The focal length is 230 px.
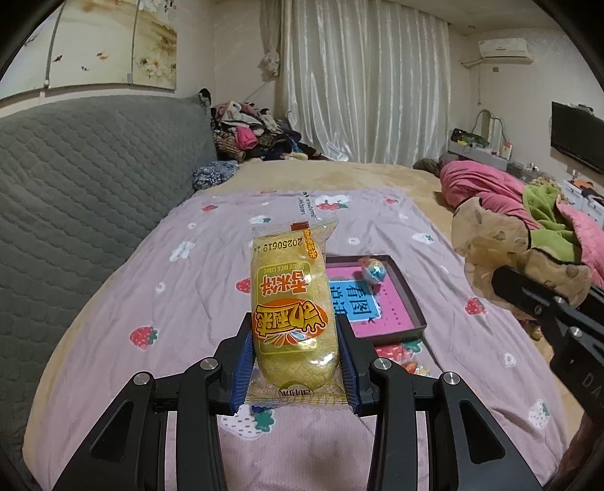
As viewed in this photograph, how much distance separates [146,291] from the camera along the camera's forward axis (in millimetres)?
466

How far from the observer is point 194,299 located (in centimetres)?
46.2

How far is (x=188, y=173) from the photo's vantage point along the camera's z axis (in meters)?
1.110

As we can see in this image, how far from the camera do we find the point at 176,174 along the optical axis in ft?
3.267

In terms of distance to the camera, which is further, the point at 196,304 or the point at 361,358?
the point at 196,304

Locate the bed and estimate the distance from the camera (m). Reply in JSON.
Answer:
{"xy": [113, 287], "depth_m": 0.468}

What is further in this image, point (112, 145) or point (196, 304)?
point (112, 145)

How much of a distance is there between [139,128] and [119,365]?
0.907 meters

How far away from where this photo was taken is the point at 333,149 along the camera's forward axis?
2.310 meters

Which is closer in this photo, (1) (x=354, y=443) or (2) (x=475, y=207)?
(2) (x=475, y=207)

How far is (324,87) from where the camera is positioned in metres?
2.016

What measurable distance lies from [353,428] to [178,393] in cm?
28.8

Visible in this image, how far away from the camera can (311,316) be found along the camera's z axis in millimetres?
101

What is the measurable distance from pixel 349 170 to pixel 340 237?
89.2 cm

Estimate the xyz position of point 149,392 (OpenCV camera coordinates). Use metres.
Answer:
(-0.049, 0.044, 0.056)

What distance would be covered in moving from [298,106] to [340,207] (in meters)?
1.993

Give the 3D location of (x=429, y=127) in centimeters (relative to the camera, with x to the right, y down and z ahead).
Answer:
(171.0, -171.1, 234.6)

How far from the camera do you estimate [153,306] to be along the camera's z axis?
0.431 meters
